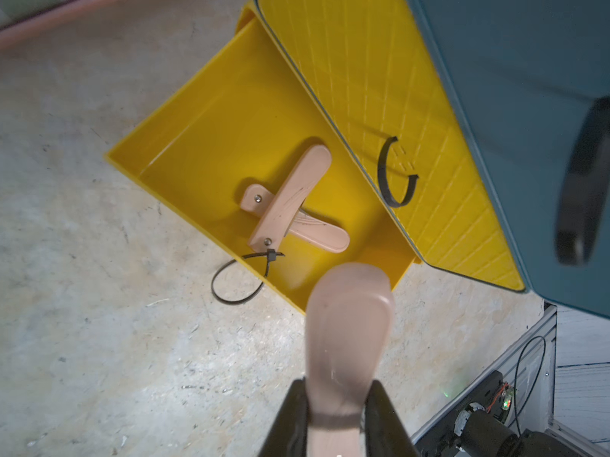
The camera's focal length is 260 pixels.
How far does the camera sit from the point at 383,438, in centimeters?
I'd say 6.1 centimeters.
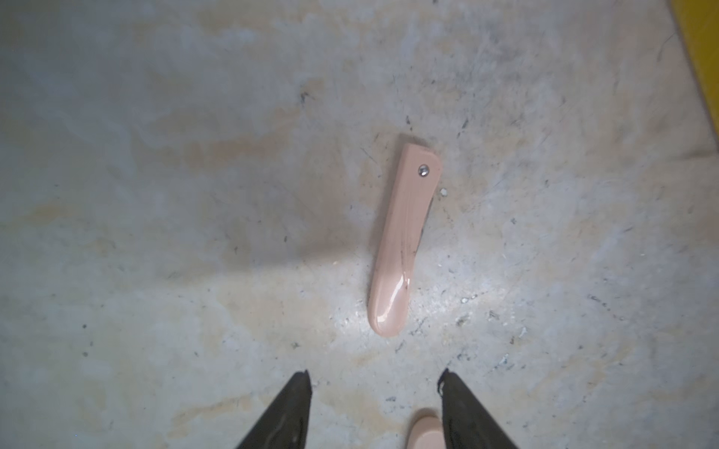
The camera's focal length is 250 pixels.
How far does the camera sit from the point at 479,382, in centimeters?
I'd say 17.0 centimeters.
